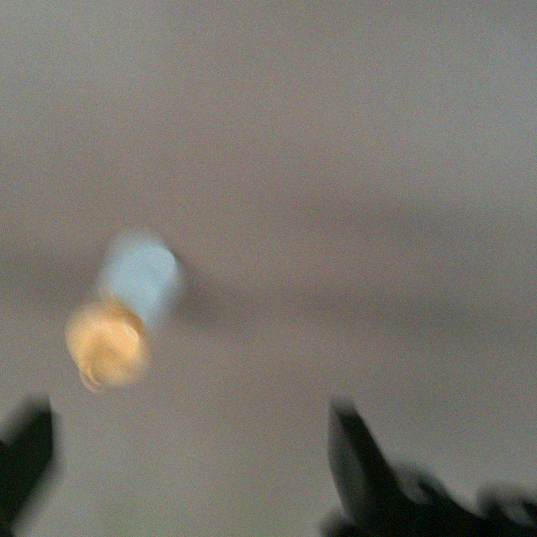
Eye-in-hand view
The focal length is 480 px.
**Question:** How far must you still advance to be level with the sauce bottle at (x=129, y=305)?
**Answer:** approximately 177 mm

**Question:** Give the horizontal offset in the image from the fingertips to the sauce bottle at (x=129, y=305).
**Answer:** 59 mm left

